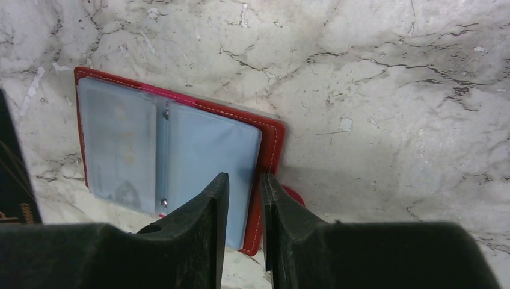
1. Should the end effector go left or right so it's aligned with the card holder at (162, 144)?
Left
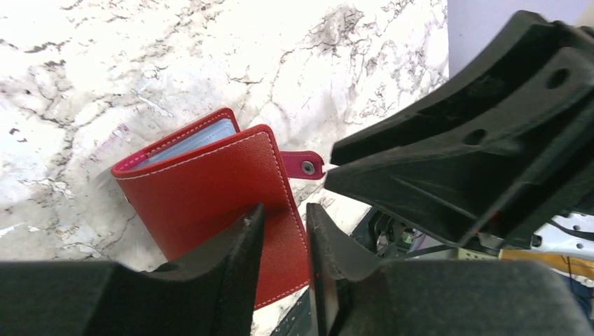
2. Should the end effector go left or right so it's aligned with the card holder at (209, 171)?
Left
